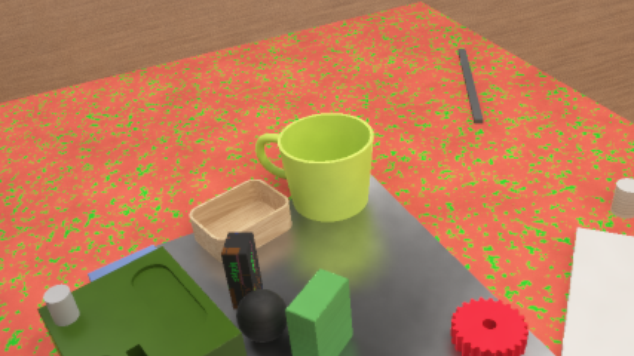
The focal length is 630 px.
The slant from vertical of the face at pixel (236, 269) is 0 deg.
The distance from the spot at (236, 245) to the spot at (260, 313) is 6.2 centimeters.
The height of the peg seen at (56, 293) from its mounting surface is 2.4 centimeters.
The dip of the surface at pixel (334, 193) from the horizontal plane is 84 deg.
